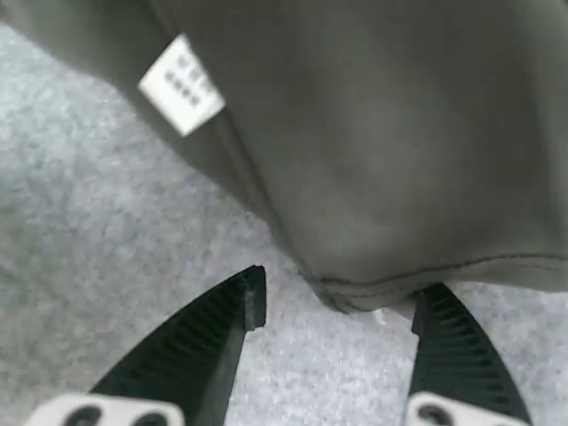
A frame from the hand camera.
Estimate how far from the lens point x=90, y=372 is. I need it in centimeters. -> around 16.6 cm
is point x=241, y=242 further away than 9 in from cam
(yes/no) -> no
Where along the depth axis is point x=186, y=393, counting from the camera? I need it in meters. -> around 0.081 m
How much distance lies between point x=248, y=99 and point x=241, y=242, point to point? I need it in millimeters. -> around 52 mm
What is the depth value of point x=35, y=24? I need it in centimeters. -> around 10.8 cm
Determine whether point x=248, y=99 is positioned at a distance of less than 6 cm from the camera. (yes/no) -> no
